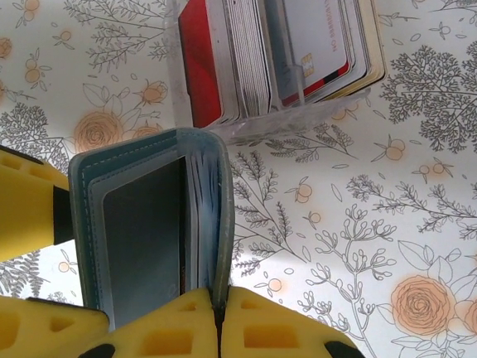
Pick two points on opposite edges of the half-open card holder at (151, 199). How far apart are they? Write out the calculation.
True size ≈ 5.0 cm
Opposite edges: (75, 238), (234, 216)
Size in pixels = √((234 - 75)² + (238 - 216)²) = 161 px
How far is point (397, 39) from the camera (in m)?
0.227
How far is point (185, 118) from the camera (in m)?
0.243
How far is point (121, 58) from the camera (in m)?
0.253
